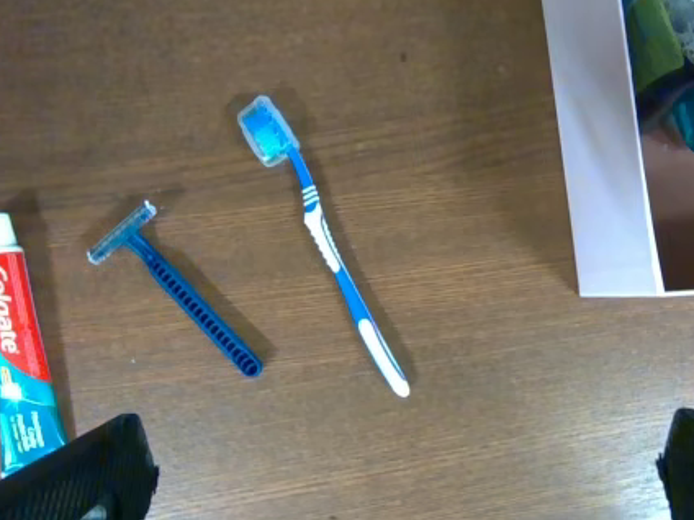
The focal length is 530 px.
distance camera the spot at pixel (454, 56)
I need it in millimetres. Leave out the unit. 320
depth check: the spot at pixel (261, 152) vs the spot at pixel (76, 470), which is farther spot at pixel (261, 152)
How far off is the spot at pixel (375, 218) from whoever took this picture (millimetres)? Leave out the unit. 315
